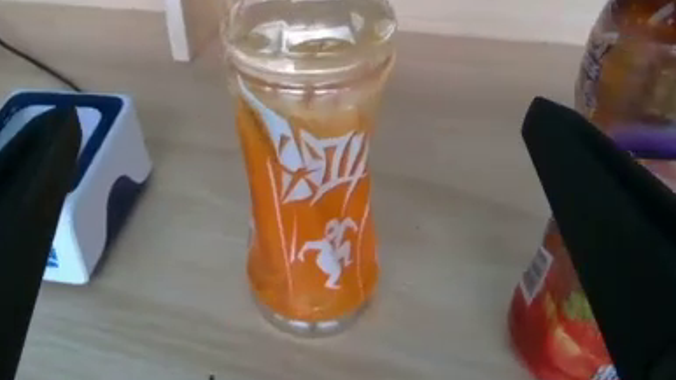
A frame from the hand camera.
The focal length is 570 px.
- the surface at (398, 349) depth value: 11.9 in
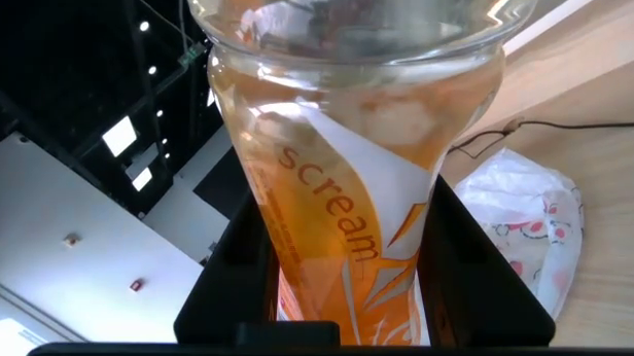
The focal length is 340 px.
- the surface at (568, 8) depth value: 16.5 in
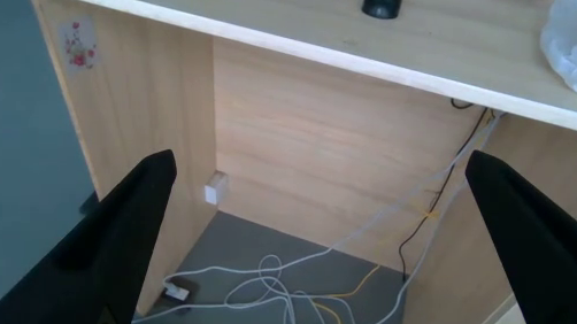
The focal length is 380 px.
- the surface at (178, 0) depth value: 18.5 in
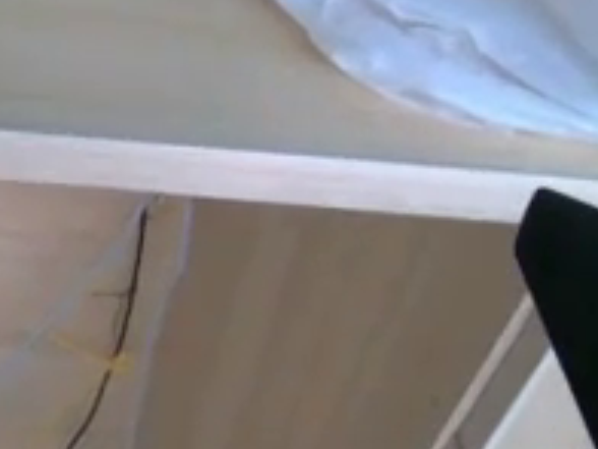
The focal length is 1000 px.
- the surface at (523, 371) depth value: 16.3 in
